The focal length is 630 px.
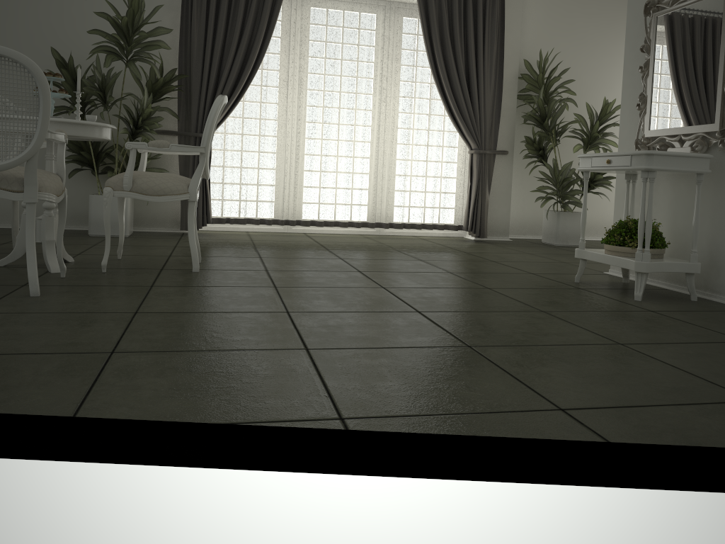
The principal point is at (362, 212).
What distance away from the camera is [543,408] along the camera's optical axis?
1638 millimetres

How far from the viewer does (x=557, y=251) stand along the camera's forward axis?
19.4 feet

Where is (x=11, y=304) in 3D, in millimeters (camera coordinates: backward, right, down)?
(-2568, -1441, 378)

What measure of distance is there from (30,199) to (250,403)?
5.72ft

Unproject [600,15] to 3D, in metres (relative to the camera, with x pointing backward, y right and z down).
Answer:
(-7.28, 2.77, -2.30)

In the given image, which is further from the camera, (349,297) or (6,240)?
(6,240)

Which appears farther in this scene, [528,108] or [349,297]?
[528,108]

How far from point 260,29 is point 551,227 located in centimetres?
356

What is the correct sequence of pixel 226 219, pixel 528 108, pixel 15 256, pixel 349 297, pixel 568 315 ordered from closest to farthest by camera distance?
pixel 568 315 < pixel 349 297 < pixel 15 256 < pixel 226 219 < pixel 528 108

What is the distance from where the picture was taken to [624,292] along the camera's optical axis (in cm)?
360

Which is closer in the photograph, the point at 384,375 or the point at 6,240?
the point at 384,375

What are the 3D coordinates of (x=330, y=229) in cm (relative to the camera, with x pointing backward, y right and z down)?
(-667, -34, 17)

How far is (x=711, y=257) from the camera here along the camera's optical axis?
353cm

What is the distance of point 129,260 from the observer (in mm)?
4006

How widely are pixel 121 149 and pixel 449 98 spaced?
10.4 ft

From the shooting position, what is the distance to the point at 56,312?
2.47 meters

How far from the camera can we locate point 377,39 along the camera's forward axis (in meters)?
6.66

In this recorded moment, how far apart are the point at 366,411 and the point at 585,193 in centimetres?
278

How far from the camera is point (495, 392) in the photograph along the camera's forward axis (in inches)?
68.9

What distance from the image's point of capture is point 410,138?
21.4 ft

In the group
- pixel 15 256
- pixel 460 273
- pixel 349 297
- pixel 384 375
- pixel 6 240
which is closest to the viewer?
pixel 384 375

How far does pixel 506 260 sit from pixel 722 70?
2.10 meters

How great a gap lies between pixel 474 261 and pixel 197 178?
221 centimetres
